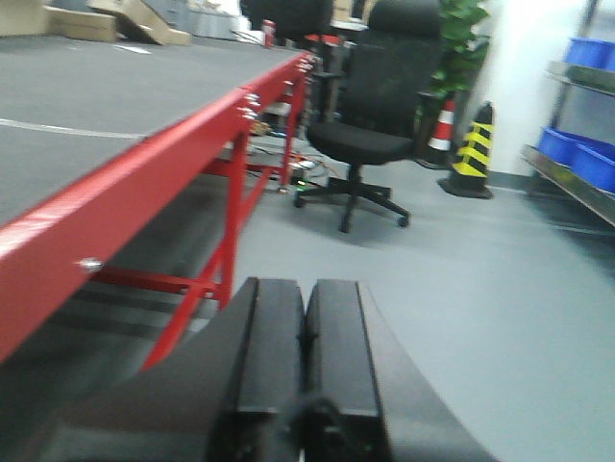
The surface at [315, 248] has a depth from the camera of 2.2 meters.
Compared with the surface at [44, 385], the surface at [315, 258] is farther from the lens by 0.9 meters.
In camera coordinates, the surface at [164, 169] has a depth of 0.7 meters.
